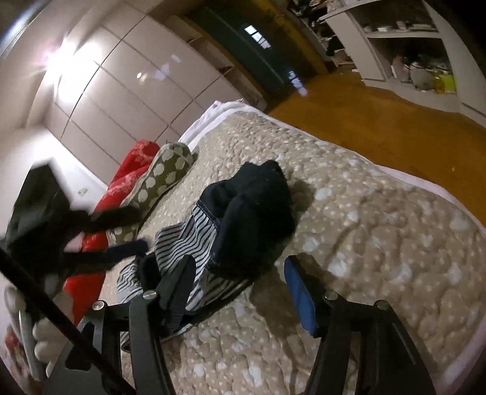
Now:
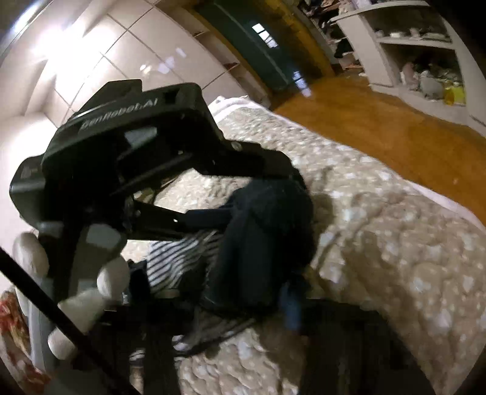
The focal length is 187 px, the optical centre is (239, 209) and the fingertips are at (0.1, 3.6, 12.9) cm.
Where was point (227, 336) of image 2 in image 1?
[226, 298]
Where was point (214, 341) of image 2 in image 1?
[215, 306]
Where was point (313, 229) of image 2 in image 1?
[291, 209]
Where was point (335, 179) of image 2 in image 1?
[310, 168]
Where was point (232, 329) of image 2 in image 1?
[230, 290]
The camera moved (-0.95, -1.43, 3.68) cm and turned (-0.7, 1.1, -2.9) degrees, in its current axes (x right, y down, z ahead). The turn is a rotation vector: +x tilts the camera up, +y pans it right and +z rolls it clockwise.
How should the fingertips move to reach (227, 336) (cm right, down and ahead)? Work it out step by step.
In image 1: (226, 298)
Lens distortion: too large to triangulate
Estimated depth ≈ 11.0 cm
Right of the camera ≈ -0.9 cm
Down from the camera ≈ 9.0 cm
From the fingertips = (right, down, depth) − fingertips = (-0.9, 9.0, 11.0) − (0.1, 3.6, 12.9) = (-1.0, 5.4, -1.9) cm
If I closed now, would that point be between the fingertips? no
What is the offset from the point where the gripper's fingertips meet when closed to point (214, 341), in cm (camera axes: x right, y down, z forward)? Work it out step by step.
In image 1: (215, 306)
Lens distortion: too large to triangulate
Estimated depth ≈ 11.2 cm
Right of the camera ≈ -1.8 cm
Down from the camera ≈ 9.8 cm
From the fingertips = (right, down, depth) − fingertips = (-1.8, 9.8, 11.2) − (0.1, 3.6, 12.9) = (-1.9, 6.2, -1.7) cm
If I closed now, would that point be between the fingertips? no
